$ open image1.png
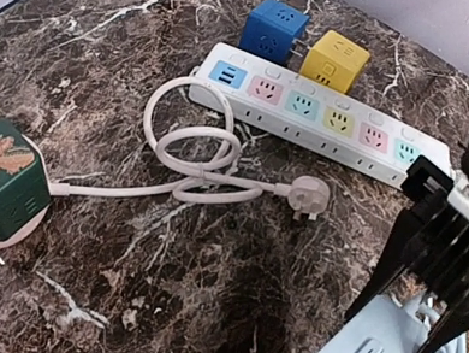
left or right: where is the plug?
right

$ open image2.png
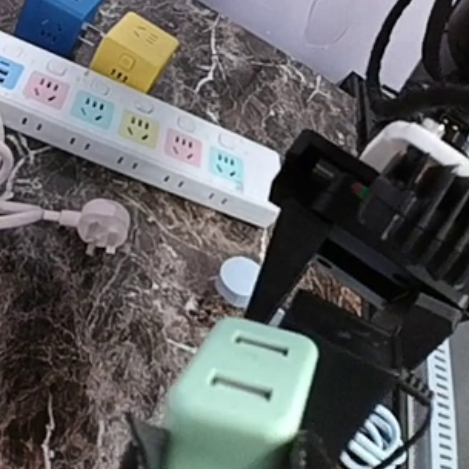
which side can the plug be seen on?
left

